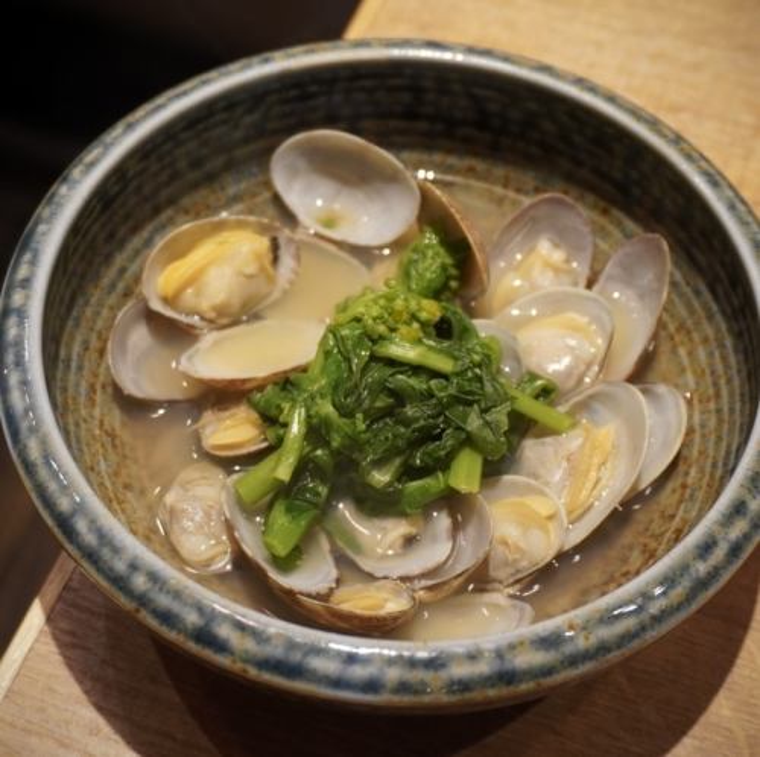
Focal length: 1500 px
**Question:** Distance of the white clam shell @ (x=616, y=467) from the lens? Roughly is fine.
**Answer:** ~37 centimeters

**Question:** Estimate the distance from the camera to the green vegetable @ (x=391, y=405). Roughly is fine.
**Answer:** ~36 centimeters

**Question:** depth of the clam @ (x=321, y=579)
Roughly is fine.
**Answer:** ~35 centimeters

